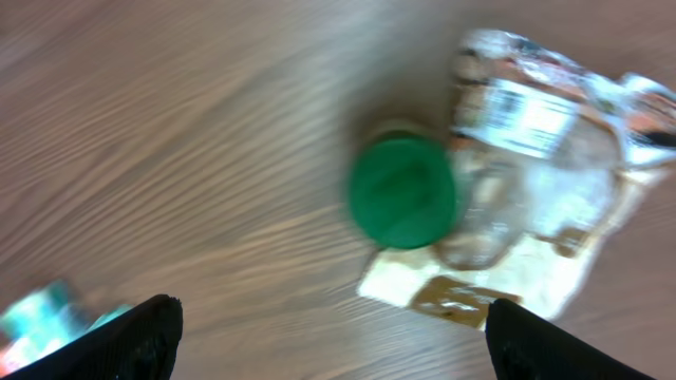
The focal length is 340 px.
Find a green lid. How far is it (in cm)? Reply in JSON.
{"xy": [402, 185], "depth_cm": 18.4}
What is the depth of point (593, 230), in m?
0.242
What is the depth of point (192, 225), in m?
0.309
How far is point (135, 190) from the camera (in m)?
0.305
